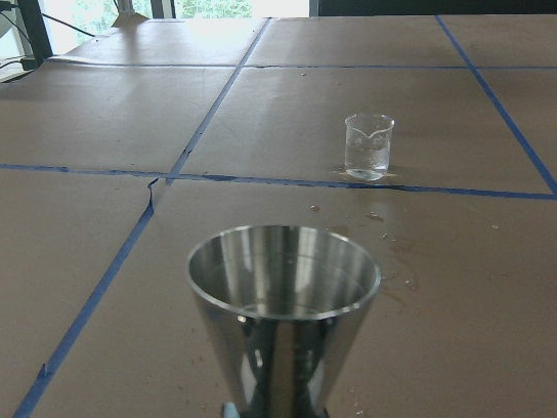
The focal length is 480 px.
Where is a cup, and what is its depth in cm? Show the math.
Pixel: (370, 164)
Edge pixels: (345, 145), (389, 148)
Size in pixels = sqrt((389 - 345)^2 + (148 - 145)^2) = 44 px
Real size ≈ 4.5 cm
Distance = focal length * real size / size in pixels = 480 * 4.5 / 44 = 49.1 cm
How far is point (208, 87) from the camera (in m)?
0.790
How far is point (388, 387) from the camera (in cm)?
29.8
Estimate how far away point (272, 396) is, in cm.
16.6
